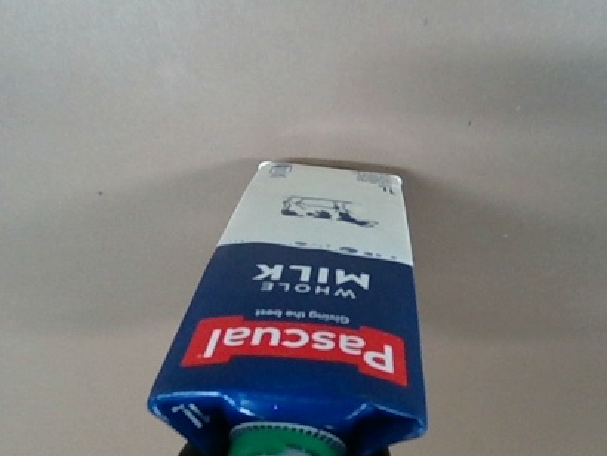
Of point (547, 61) and the milk at (299, 316), the camera is closer to the milk at (299, 316).
From the viewpoint of this photo, point (548, 86) is 305 millimeters away.
The distance separating point (548, 86) and the milk at (299, 316) is roughly 221 millimeters.
Taking depth into account, point (547, 61) and point (175, 107) are 202 millimeters apart.
In this image, the depth of point (342, 373) is roughly 138 millimeters.
Out of point (538, 101) and point (280, 276), closest to the camera is point (280, 276).
The distance between the lens and point (322, 270) is 185 millimeters.
